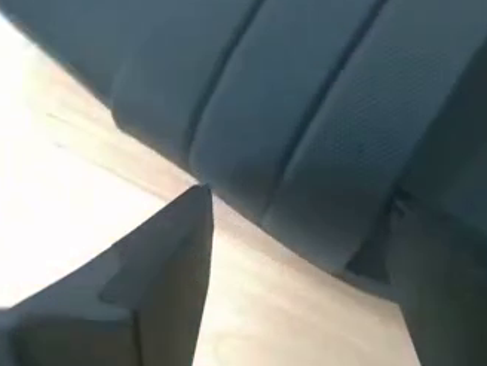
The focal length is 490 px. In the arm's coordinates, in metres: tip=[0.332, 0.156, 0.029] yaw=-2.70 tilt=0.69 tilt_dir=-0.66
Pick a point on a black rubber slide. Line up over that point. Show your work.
Black rubber slide: pixel (406, 103)
Spot straight below the gripper: (306, 205)
Error right in the picture: about 0.024 m
Error up in the picture: about 0.020 m
Picture right, in the arm's axes = (cos(yaw), sin(yaw)) = (cos(-2.70), sin(-2.70)) = (-0.904, -0.427)
Picture up, in the arm's axes = (-sin(yaw), cos(yaw)) = (0.427, -0.904)
Move = error right * picture right + error up * picture up = 0.024 * (-0.904, -0.427) + 0.020 * (0.427, -0.904) = (-0.013, -0.028) m
Target = tip + move = (0.332, 0.156) + (-0.013, -0.028) = (0.319, 0.128) m
Length of the move = sqrt((-0.013)^2 + (-0.028)^2) = 0.031 m
Lined up before moving (within 0.02 m)? 0.031 >= 0.02, so no
